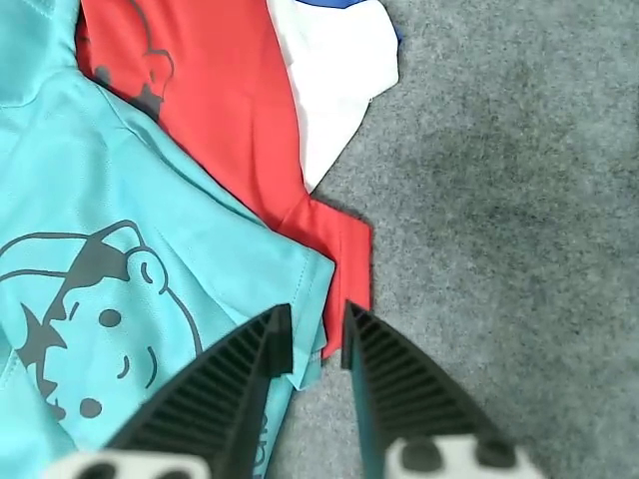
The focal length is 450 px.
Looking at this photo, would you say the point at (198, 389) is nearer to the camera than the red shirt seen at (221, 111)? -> yep
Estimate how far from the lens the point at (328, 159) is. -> 0.253 metres
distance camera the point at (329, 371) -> 0.261 metres
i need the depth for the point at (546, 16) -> 0.255 metres
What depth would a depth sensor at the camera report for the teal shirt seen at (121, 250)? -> 0.233 metres
